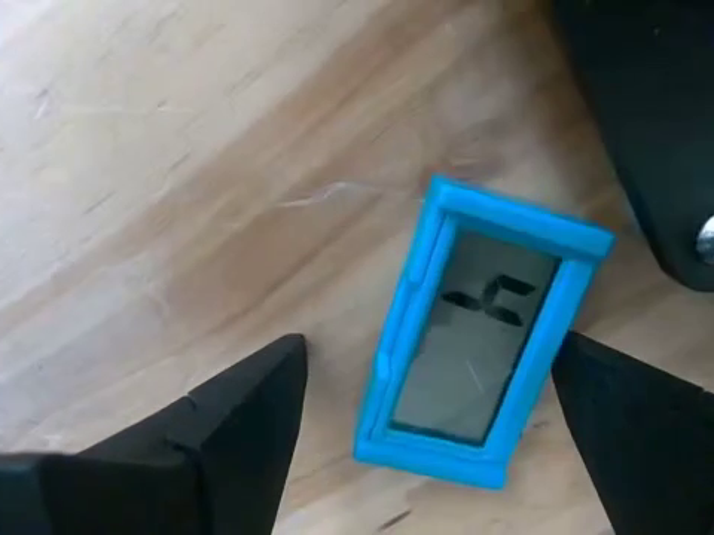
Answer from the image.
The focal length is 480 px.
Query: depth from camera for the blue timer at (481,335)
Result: 10.5cm
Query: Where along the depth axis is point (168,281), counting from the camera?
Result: 11.0cm
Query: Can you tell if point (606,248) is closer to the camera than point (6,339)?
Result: Yes
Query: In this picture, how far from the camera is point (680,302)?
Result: 11.1cm
